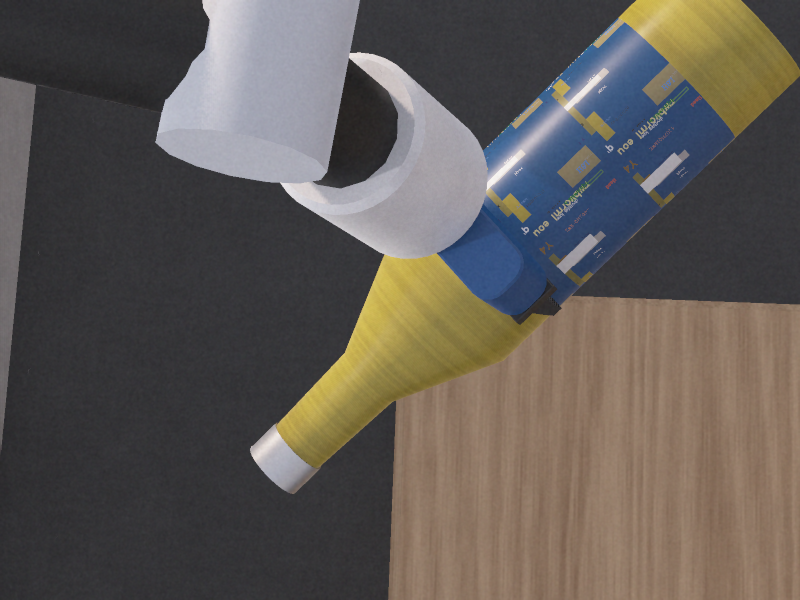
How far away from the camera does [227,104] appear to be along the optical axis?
538 mm

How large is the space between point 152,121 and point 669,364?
0.69 meters

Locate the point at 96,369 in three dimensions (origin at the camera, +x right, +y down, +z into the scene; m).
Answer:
(-0.281, 0.064, 1.608)

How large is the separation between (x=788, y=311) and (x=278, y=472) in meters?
0.47

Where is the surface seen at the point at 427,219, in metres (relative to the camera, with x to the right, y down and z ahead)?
(0.010, -0.030, 0.658)

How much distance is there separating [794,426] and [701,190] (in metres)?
0.54

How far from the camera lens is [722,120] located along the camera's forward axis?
29.95 inches

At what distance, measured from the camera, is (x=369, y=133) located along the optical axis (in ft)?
1.99

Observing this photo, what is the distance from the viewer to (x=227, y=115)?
538 mm

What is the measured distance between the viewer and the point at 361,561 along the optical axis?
157.5 cm

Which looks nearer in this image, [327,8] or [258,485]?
[327,8]

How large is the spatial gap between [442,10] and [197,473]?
1.639 feet

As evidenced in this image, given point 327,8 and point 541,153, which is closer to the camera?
point 327,8

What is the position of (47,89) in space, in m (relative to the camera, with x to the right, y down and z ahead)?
(-0.337, -0.201, 1.658)

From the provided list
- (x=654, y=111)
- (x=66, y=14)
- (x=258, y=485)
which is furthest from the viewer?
(x=258, y=485)

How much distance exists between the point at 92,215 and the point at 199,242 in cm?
10.5

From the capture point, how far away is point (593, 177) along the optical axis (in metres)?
0.76

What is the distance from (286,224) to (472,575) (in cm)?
59.2

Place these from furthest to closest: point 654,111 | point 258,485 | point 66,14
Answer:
point 258,485 → point 654,111 → point 66,14

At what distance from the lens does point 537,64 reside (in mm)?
1662

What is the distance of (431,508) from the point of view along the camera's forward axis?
44.32 inches

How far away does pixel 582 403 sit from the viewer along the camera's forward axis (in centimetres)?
113.8
